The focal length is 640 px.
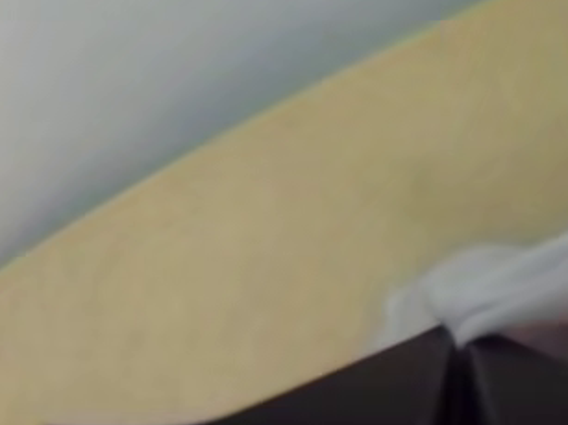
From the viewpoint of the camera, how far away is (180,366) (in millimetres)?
255

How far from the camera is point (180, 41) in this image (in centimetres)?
28.4

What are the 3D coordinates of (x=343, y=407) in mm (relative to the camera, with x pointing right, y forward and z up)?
(6, 66, -21)

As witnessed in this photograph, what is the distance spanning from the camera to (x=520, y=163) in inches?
8.52

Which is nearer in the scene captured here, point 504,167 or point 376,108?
point 504,167

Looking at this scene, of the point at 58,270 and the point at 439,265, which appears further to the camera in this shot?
the point at 58,270

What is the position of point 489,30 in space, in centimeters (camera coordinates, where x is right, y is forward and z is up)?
(8.4, 24.9, 7.7)

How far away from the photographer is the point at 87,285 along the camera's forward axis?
0.994ft

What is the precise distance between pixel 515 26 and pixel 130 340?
21.3cm

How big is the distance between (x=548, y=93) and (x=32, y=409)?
27.6 centimetres

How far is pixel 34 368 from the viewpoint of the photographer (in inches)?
11.82

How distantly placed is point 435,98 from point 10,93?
0.197 m

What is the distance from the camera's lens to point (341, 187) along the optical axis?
0.825 ft

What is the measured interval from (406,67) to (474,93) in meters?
0.036

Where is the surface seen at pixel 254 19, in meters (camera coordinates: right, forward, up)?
(-0.016, 0.283, 0.087)

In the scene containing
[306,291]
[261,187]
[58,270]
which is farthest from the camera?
[58,270]

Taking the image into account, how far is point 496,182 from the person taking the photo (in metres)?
0.219

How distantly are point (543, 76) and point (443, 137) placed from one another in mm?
46

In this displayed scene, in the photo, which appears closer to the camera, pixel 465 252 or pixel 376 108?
pixel 465 252

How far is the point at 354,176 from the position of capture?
0.823 feet

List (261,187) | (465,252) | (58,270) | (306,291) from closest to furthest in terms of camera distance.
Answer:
(465,252), (306,291), (261,187), (58,270)

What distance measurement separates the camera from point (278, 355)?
234mm

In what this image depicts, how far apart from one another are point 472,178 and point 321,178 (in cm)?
6.3
